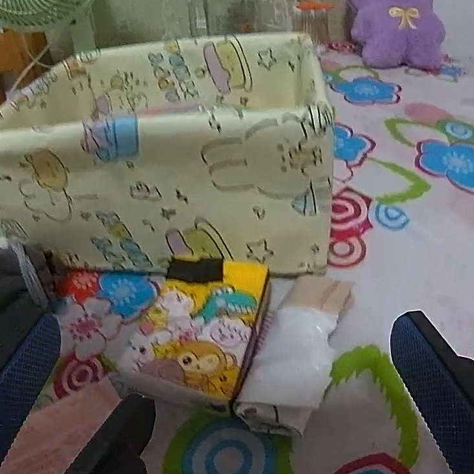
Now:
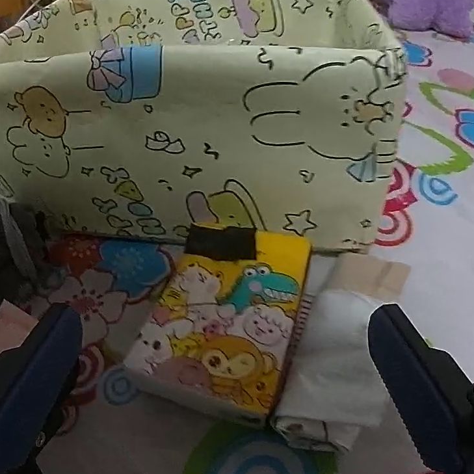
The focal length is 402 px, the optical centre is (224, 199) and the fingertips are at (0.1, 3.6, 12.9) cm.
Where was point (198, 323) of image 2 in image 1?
[175, 333]
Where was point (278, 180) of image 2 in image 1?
[237, 217]
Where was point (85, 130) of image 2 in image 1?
[82, 183]
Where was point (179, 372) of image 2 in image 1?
[160, 370]
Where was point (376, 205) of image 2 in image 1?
[322, 232]
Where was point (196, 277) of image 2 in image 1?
[174, 298]
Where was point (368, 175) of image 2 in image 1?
[310, 209]
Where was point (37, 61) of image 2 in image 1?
[42, 130]
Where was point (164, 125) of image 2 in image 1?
[144, 177]
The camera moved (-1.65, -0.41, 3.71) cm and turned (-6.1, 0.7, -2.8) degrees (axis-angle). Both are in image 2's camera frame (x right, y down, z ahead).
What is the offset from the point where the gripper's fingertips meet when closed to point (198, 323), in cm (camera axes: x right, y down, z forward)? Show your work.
In image 1: (175, 333)
Lens distortion: small
Without the rotation = (175, 333) rotated by (6.1, -0.7, 2.8) degrees = (166, 285)
Disparity in y = 285 - 323 = -38 px
Pixels from centre = 285 - 199 = 86 px
Depth = (focal length * move down - pixels from centre * move ahead) / disparity = (402 * (-0.41) - 86 * 3.71) / (-38) = (-164.82 - 319.06) / (-38) = -483.88 / (-38) = 12.7 cm
Right of the camera ~ -0.9 cm
Down from the camera ~ 4.1 cm
Offset = (right, down, depth) - fingertips = (-0.9, 4.1, 12.7) - (0.1, 3.6, 12.9) = (-1.0, 0.5, -0.2) cm
Between the fingers? yes
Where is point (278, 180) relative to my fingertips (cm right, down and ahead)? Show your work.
In image 1: (237, 217)
Lens distortion: small
Without the rotation = (237, 217) rotated by (6.1, -0.7, 2.8) degrees = (232, 175)
Disparity in x = 232 - 278 = -46 px
Pixels from centre = 232 - 224 = 8 px
Depth = (focal length * move right - pixels from centre * move ahead) / disparity = (402 * (-1.65) - 8 * 3.71) / (-46) = (-663.3 - 29.68) / (-46) = -692.98 / (-46) = 15.1 cm
Right of the camera = (x - centre x) * depth / focal length = (278 - 224) * 15.1 / 402 = 2.0 cm
Down from the camera = (y - centre y) * depth / focal length = (180 - 199) * 15.1 / 402 = -0.7 cm
Offset = (right, down, depth) - fingertips = (2.0, -0.7, 15.1) - (0.1, 3.6, 12.9) = (1.9, -4.3, 2.2) cm
Between the fingers? no
